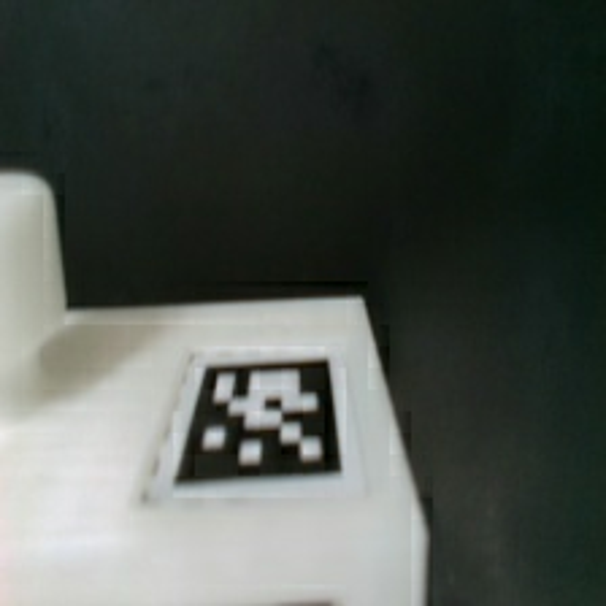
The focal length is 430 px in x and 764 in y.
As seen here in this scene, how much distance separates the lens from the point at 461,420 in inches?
4.15

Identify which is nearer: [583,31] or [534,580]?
[583,31]

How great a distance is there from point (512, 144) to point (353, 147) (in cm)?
3.5

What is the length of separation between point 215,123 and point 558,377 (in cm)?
8.7

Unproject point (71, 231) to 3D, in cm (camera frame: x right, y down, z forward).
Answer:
(-5.4, -0.9, 9.8)

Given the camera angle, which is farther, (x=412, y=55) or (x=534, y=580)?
(x=534, y=580)

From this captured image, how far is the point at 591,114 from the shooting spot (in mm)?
93

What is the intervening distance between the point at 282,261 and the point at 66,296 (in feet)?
0.167

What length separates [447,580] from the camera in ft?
0.370

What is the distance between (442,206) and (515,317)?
0.078ft

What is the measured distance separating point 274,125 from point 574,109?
0.065 meters

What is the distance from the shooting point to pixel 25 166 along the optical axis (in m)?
0.096

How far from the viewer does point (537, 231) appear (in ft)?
0.319

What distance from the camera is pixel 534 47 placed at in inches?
3.58

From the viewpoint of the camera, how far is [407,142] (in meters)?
0.094

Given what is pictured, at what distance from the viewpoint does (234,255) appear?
99mm

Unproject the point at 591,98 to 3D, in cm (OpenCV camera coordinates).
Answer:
(6.1, -2.4, 9.2)

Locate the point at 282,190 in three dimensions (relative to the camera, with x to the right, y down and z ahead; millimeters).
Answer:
(-6, -14, 96)

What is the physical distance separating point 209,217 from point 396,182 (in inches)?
1.67

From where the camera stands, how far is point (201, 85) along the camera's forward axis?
9.3cm
